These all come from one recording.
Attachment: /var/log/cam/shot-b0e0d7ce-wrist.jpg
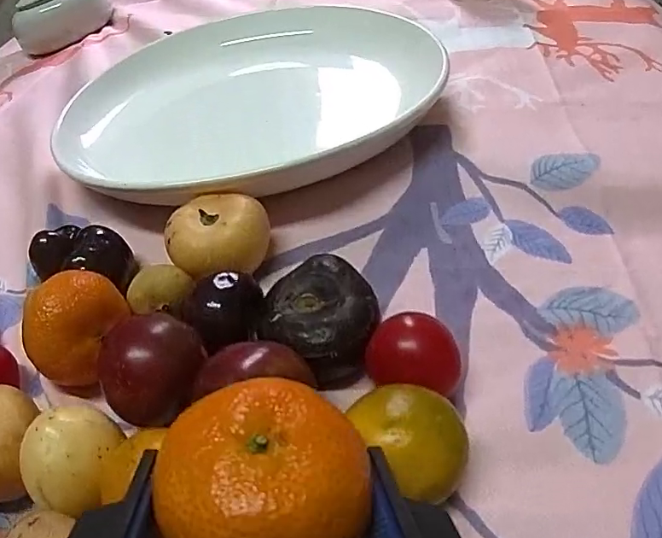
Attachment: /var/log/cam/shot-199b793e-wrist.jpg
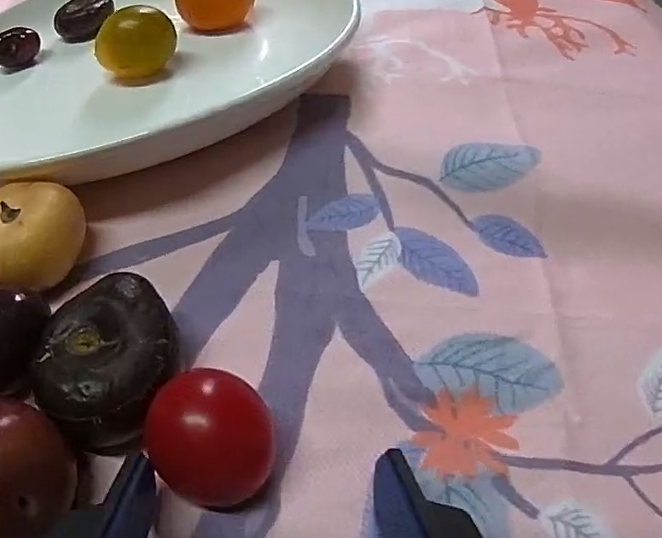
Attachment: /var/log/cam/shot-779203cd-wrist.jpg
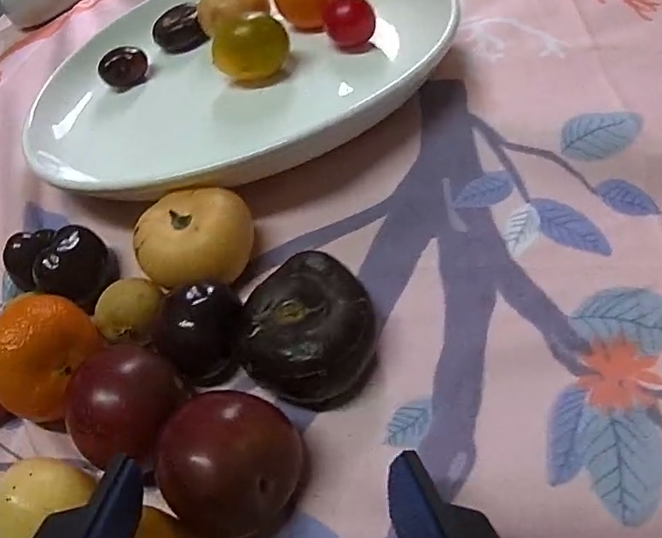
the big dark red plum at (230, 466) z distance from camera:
11.9cm
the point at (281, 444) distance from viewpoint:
12.9cm
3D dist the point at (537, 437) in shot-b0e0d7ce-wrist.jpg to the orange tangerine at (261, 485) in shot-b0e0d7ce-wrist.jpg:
10.8cm
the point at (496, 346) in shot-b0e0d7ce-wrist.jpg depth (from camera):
18.7cm
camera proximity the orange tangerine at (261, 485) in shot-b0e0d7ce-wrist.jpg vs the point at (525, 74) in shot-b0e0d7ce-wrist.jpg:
the orange tangerine at (261, 485) in shot-b0e0d7ce-wrist.jpg
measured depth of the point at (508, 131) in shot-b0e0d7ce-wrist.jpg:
28.5cm
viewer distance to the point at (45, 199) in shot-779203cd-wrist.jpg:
26.7cm
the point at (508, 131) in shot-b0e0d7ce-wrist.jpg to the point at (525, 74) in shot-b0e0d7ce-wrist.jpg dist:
8.4cm
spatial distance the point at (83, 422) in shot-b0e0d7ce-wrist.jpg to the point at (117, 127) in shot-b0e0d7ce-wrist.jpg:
25.6cm
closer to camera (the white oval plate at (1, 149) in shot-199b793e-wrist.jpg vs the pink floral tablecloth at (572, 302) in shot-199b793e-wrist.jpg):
the pink floral tablecloth
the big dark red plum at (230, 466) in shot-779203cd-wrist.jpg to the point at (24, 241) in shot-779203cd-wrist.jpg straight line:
15.4cm
